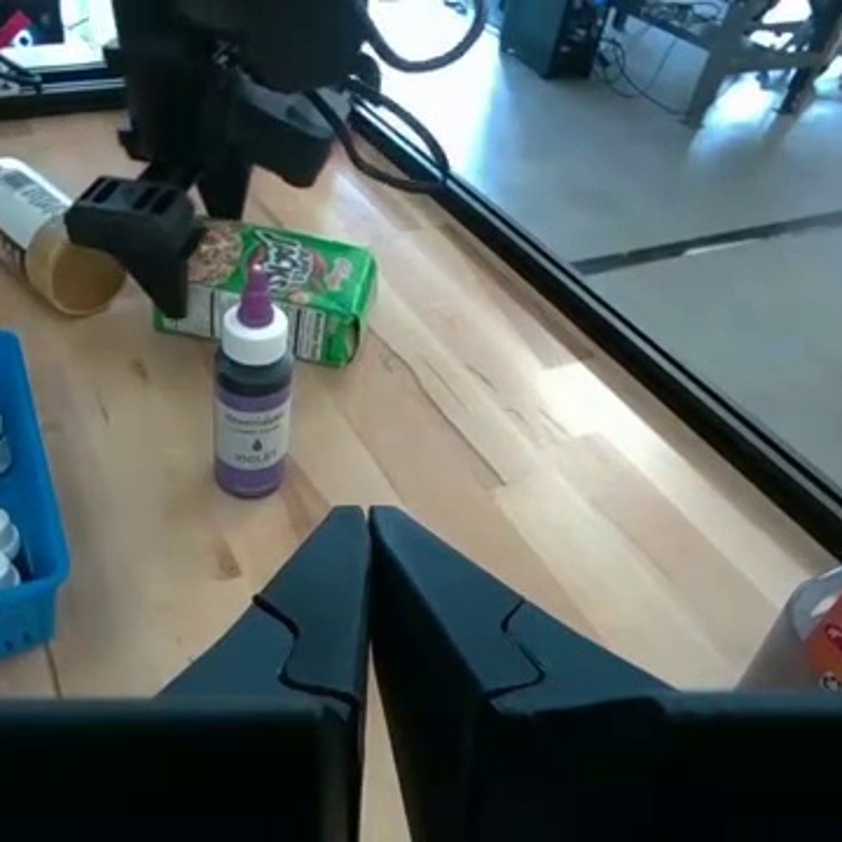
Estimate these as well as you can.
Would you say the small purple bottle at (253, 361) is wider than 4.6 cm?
no
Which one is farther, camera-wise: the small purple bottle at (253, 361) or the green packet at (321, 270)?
green packet
